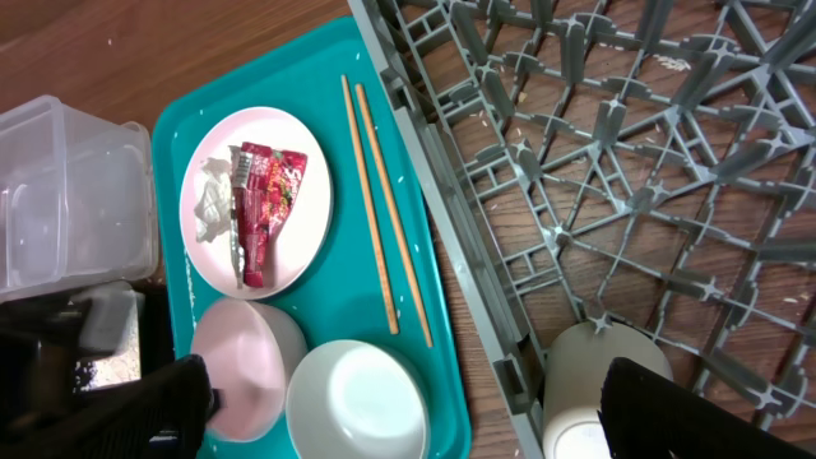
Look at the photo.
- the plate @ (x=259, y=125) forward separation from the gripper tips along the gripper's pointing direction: 34.9 centimeters
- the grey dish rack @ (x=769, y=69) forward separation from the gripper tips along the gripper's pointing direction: 20.0 centimeters
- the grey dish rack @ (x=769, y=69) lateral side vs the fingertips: right
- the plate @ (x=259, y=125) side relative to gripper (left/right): left
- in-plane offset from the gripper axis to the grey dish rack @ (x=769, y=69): right by 22.4 centimeters; up by 5.5 centimeters
